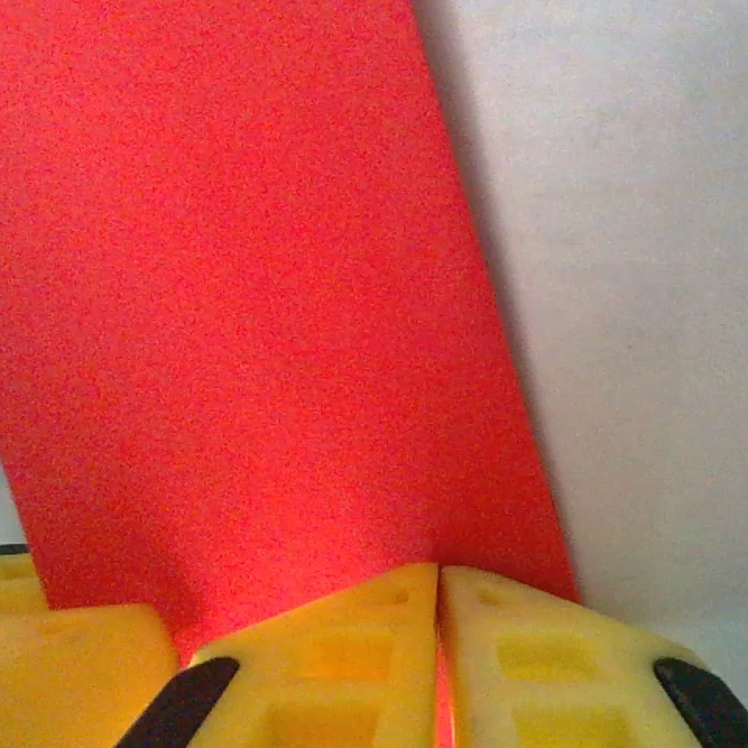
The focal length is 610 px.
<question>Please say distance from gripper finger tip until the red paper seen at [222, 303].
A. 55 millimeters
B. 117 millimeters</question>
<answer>A</answer>
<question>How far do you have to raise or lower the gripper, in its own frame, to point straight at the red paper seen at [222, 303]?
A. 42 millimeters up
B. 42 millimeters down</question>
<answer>A</answer>
